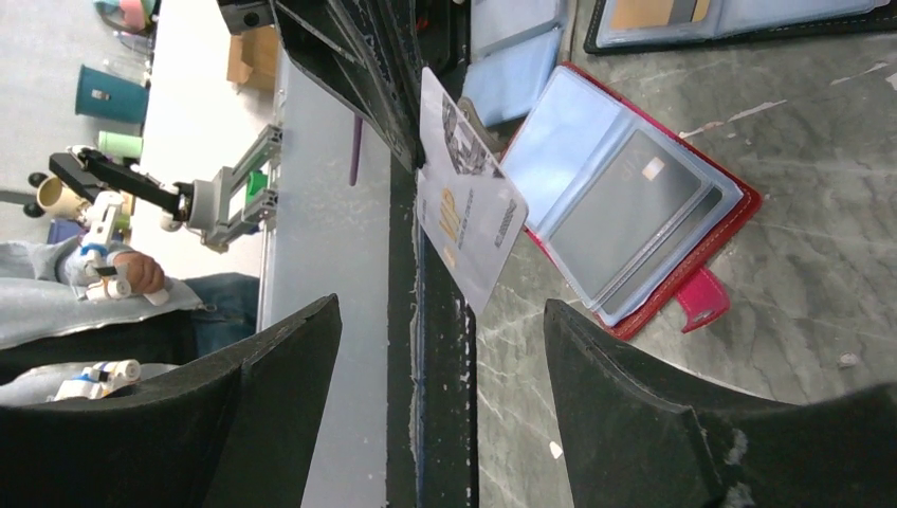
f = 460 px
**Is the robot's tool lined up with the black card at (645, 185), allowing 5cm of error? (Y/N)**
N

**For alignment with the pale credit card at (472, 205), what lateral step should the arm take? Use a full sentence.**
To be in line with the pale credit card at (472, 205), the fingertips should slide 1.0cm right.

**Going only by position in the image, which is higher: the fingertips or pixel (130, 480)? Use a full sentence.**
In the image, the fingertips appear higher than pixel (130, 480).

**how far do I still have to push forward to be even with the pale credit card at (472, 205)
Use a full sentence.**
The gripper's remaining advance to be level with the pale credit card at (472, 205) is 1.9cm.

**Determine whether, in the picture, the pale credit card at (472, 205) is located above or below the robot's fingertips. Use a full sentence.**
The pale credit card at (472, 205) appears above the robot's fingertips in the picture.

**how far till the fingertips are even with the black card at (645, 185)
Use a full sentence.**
The forward offset of the black card at (645, 185) from the gripper's fingertips along the gripper's axis is 10.3cm.

